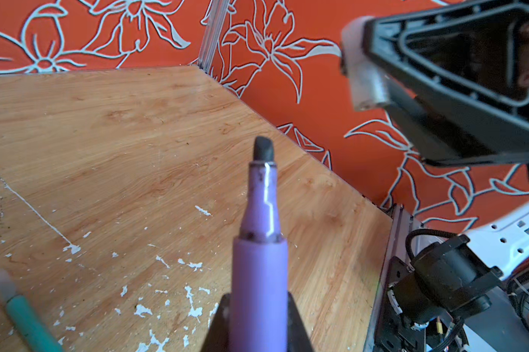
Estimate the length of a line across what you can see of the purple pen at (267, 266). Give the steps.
Physical size ≈ 1.4 cm
Opposite edges: (232, 266), (287, 267)
Size in pixels = √((287 - 232)² + (267 - 266)²) = 55 px
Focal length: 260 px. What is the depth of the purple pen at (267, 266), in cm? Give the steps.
Depth = focal length × physical size / size in pixels = 260 × 1.4 / 55 = 6.6 cm
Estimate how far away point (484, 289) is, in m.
0.318
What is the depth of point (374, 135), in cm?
67.4
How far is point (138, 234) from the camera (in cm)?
34.4
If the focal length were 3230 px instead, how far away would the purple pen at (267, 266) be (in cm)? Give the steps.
Depth = focal length × physical size / size in pixels = 3230 × 1.4 / 55 = 82.2 cm
